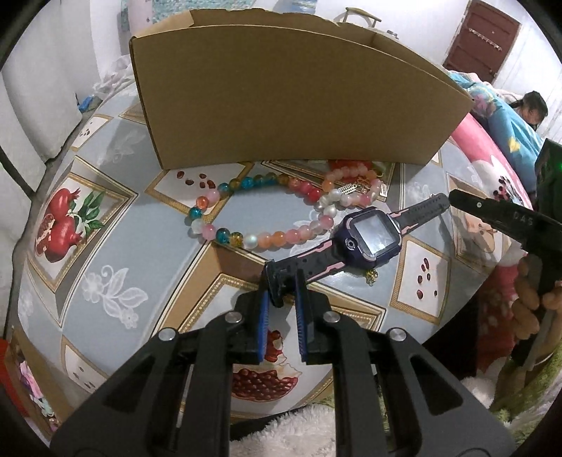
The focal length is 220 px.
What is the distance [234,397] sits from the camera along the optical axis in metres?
0.104

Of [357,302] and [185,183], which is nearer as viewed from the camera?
[357,302]

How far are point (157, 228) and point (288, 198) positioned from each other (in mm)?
100

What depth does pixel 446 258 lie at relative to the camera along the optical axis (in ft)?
0.535

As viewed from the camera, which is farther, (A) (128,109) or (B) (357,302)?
(A) (128,109)

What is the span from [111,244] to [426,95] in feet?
0.903

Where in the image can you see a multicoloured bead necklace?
[263, 239]

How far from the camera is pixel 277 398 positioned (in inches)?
4.30

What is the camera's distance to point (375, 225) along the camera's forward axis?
0.477ft

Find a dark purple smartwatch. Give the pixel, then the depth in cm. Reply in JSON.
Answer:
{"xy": [372, 235], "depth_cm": 14.2}

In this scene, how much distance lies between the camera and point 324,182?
0.561 ft

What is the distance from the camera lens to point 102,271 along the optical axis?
111mm

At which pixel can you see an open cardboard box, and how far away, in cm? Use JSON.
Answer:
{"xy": [281, 95], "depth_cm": 12.3}

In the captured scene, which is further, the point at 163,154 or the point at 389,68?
the point at 163,154

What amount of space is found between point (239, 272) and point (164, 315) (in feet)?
0.185

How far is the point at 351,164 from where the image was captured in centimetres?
19.7

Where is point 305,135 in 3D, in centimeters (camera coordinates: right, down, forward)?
(1.8, -7.1, 16.1)

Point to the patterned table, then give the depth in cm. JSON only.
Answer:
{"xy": [116, 225], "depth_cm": 13.0}

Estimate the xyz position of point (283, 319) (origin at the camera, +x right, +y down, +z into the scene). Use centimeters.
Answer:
(0.0, 5.7, 12.2)

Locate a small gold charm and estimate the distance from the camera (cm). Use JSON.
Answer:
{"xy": [370, 277], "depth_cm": 14.3}

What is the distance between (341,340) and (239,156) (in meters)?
0.151

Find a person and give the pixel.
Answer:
(530, 105)

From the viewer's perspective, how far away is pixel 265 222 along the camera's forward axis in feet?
0.498
